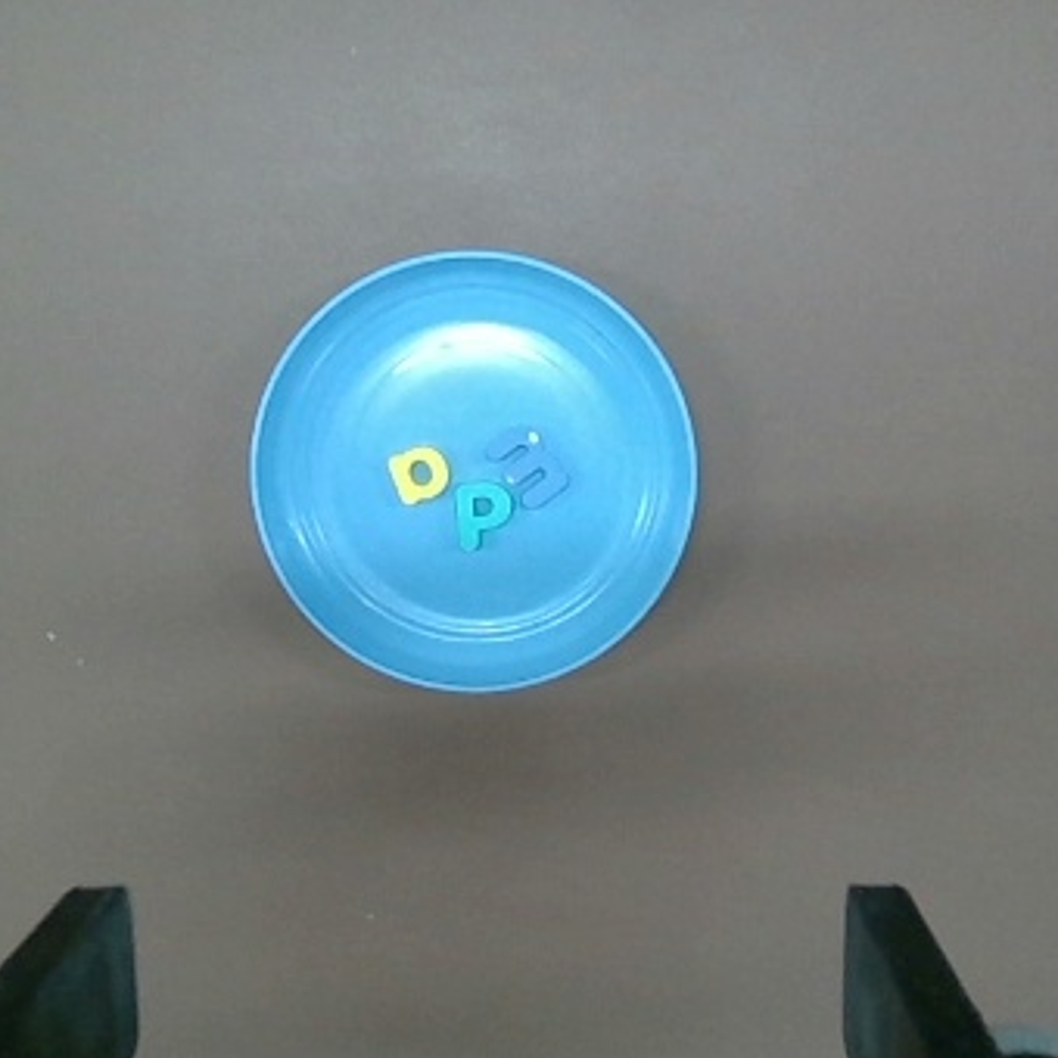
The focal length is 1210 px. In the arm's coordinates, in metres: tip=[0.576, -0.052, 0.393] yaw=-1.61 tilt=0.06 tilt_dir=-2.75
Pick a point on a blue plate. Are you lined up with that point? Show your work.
Blue plate: pixel (474, 458)
Going straight down, the gripper lands at: (527, 475)
Gap right in the image ≈ -0.024 m
Gap up in the image ≈ 0.008 m
Image right, in the arm's axes = (cos(yaw), sin(yaw)) = (cos(-1.61), sin(-1.61)) = (-0.039, -0.999)
Image up, in the arm's axes = (-sin(yaw), cos(yaw)) = (0.999, -0.039)
Move = gap right × image right + gap up × image up = -0.024 × (-0.039, -0.999) + 0.008 × (0.999, -0.039) = (0.009, 0.024) m
Target = tip + move = (0.576, -0.052) + (0.009, 0.024) = (0.585, -0.028) m
Distance to move = √(0.009² + 0.024²) = 0.026 m
Lined up (within 0.02 m)? 0.026 ≥ 0.02, so no
